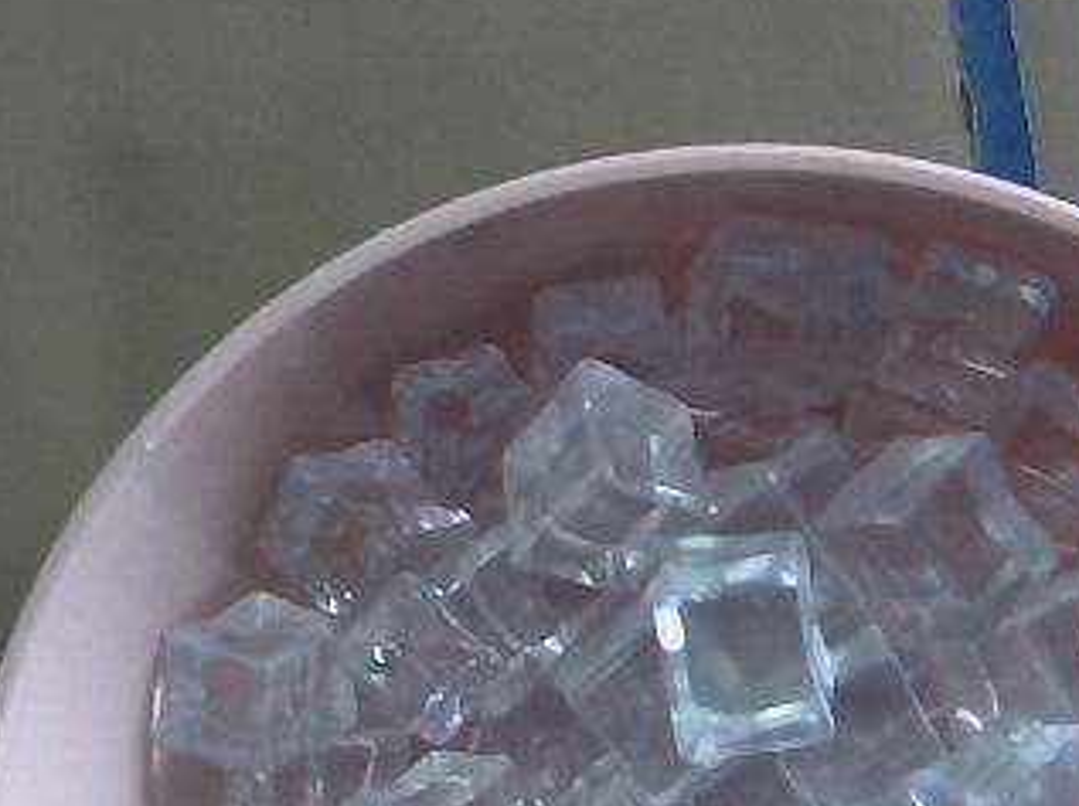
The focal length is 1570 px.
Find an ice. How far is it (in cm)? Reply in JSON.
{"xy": [250, 685], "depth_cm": 24.1}
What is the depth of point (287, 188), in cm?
29.9
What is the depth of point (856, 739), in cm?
22.9
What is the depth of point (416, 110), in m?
0.296
